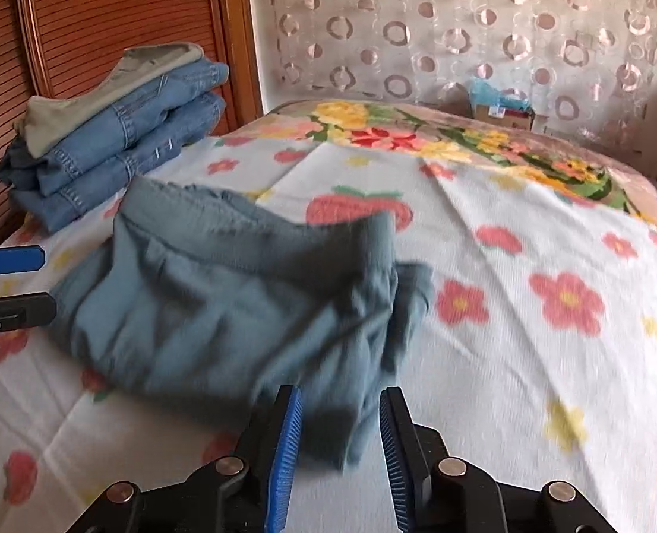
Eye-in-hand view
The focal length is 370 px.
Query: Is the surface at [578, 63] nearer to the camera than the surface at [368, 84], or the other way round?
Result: surface at [578, 63]
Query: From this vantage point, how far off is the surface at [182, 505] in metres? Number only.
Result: 0.06
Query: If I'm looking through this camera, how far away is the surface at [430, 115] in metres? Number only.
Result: 1.25
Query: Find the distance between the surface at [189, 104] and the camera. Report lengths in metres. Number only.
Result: 0.40
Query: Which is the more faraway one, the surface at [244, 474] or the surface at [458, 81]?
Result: surface at [458, 81]
